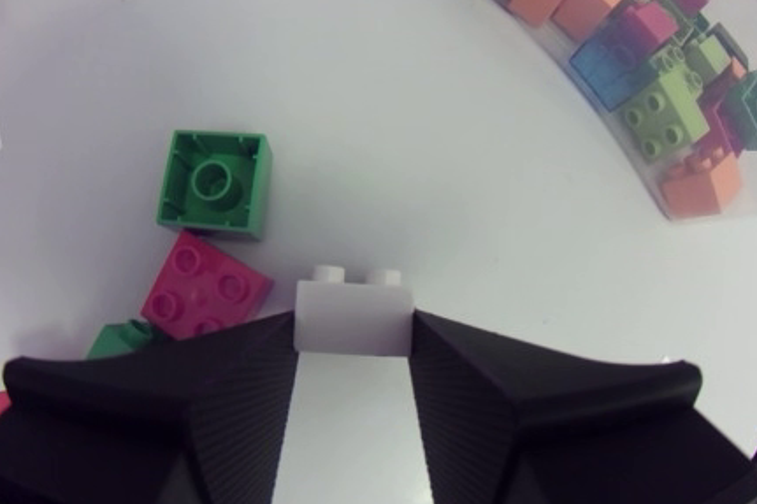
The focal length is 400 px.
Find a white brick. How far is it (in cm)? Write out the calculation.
Pixel: (353, 292)
Edge pixels: (296, 308), (411, 314)
Size in pixels = sqrt((411 - 296)**2 + (314 - 308)**2) = 115 px
Physical size ~ 3.0 cm
Distance = focal length * physical size / size in pixels = 400 * 3.0 / 115 = 10.4 cm
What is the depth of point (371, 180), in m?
0.144
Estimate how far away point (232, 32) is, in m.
0.155
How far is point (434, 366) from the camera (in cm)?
7.9
